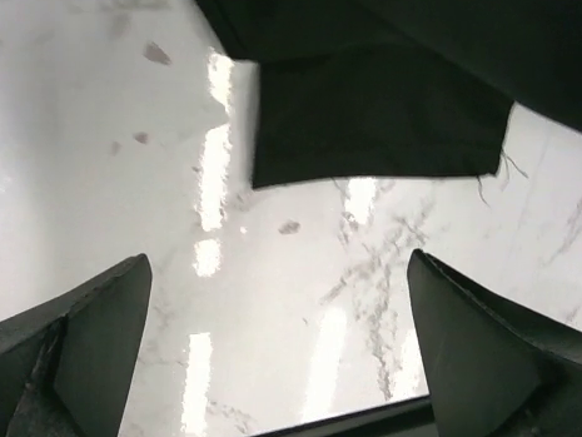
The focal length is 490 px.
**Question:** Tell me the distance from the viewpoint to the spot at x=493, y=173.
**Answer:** ~28.5 cm.

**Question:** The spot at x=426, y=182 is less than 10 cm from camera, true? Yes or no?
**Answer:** No.

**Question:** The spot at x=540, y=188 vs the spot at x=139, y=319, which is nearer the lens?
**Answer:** The spot at x=139, y=319.

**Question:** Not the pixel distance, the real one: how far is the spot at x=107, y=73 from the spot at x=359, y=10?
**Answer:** ~10.5 cm.

